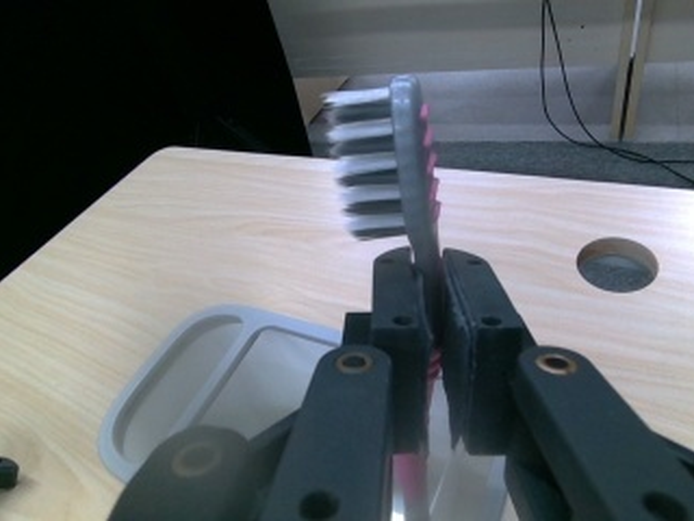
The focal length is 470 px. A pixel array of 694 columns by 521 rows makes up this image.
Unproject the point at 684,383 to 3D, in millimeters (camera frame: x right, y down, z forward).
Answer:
(180, 65, 236)

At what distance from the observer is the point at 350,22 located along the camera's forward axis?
1.43 metres

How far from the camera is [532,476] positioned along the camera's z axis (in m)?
0.07

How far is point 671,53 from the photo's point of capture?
1098mm

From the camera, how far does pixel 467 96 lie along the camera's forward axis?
153.5 cm

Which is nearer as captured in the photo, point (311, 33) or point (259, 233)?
point (259, 233)

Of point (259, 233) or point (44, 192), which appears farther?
point (44, 192)

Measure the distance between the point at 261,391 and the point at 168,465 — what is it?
0.614 ft

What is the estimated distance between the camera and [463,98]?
1548 mm

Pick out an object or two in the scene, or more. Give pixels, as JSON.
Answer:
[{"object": "toothbrush", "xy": [393, 163]}]

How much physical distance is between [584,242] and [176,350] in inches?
10.59

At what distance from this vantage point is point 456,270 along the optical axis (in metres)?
0.10

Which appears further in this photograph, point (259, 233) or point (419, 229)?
point (259, 233)

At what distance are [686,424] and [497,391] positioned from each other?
0.21 m

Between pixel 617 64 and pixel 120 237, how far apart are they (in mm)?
1256

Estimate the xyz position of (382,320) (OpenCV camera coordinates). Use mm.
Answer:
(6, 10, 79)

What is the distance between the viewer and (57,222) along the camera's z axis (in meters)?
1.16

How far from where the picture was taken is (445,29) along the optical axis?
131.3 cm
